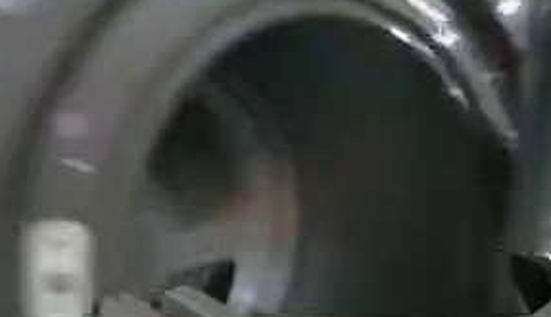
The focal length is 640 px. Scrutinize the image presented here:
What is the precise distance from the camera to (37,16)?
17.08 inches

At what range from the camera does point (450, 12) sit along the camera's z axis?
638 millimetres

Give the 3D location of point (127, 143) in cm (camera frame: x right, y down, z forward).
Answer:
(-10.3, -1.2, 46.6)

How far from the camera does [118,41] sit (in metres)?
0.463

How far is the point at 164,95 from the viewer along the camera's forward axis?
0.482 meters

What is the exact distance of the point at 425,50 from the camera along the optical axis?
2.096 feet

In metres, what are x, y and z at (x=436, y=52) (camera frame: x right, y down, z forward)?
(0.169, -0.110, 0.644)

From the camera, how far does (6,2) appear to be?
425 mm

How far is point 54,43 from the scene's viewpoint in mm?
439

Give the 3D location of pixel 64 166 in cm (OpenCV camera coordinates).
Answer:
(-13.9, 0.4, 44.3)

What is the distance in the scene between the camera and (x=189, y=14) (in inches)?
19.41

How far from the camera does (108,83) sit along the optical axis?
18.10 inches
